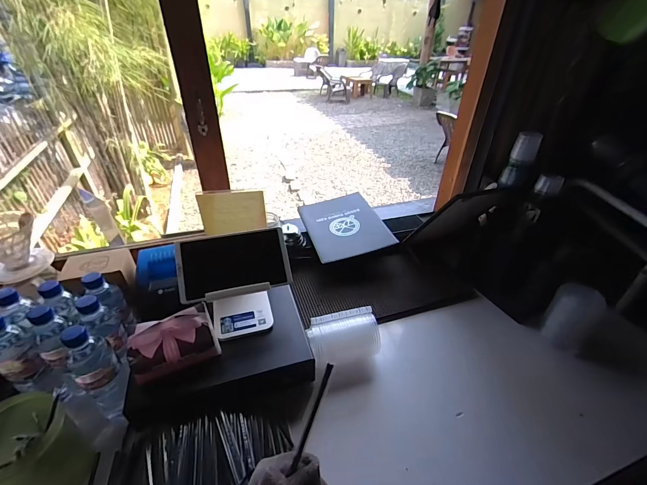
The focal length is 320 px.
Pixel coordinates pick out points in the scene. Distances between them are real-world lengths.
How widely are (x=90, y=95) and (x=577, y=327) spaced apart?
2.926 m

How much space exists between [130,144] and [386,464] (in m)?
2.758

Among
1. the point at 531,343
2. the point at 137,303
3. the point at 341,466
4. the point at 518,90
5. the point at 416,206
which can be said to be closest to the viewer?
the point at 341,466

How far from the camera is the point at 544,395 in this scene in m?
0.713

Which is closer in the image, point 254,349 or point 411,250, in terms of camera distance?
point 254,349

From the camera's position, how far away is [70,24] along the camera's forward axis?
147.7 cm

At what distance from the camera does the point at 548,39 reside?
75.3cm

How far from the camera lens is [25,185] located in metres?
2.081

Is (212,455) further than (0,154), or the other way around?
(0,154)

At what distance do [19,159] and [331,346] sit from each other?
250.5 centimetres

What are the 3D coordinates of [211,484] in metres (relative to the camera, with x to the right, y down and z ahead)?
(-0.170, 0.370, 0.481)

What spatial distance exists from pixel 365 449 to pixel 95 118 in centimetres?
277.8

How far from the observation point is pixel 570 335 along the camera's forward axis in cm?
69.7

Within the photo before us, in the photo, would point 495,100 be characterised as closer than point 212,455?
No

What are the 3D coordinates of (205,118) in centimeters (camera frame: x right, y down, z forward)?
(-27.7, -29.1, 74.0)

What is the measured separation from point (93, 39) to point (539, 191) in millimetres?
2077

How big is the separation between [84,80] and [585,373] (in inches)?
115.34

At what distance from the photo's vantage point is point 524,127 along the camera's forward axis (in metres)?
0.830

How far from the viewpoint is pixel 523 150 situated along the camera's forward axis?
83.9 cm

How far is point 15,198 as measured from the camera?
6.489 ft

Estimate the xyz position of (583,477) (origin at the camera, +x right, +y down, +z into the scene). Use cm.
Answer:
(51.1, 46.1, 61.9)

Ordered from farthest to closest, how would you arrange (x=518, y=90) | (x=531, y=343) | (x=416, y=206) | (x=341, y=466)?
(x=416, y=206)
(x=518, y=90)
(x=531, y=343)
(x=341, y=466)

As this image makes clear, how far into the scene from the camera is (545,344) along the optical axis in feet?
2.392
